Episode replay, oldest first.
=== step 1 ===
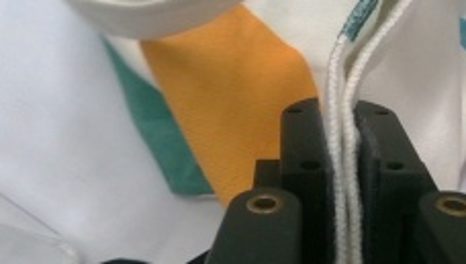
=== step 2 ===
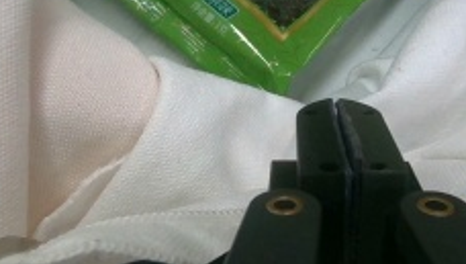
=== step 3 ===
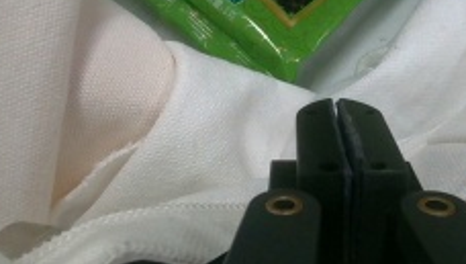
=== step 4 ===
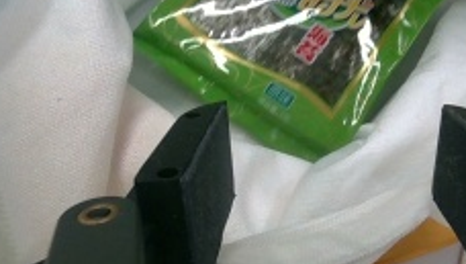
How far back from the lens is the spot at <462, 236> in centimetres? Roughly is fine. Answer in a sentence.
The spot at <462, 236> has a depth from the camera of 9 centimetres.
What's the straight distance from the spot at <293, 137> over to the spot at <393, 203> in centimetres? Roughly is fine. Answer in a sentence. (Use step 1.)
The straight-line distance between the spot at <293, 137> and the spot at <393, 203> is 3 centimetres.
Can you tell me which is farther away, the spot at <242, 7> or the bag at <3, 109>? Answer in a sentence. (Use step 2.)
Between the spot at <242, 7> and the bag at <3, 109>, the greater distance from the camera belongs to the spot at <242, 7>.
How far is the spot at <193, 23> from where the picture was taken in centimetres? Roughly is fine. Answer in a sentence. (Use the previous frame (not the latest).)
From where the picture was taken, the spot at <193, 23> is about 16 centimetres away.
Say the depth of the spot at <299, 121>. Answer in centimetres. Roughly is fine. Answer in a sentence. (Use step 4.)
The spot at <299, 121> appears at a camera distance of 19 centimetres.
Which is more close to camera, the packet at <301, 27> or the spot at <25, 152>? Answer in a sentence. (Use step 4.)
Between the packet at <301, 27> and the spot at <25, 152>, the one that comes first in depth is the spot at <25, 152>.
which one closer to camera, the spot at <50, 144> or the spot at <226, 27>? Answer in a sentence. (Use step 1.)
Between the spot at <50, 144> and the spot at <226, 27>, the one that comes first in depth is the spot at <226, 27>.
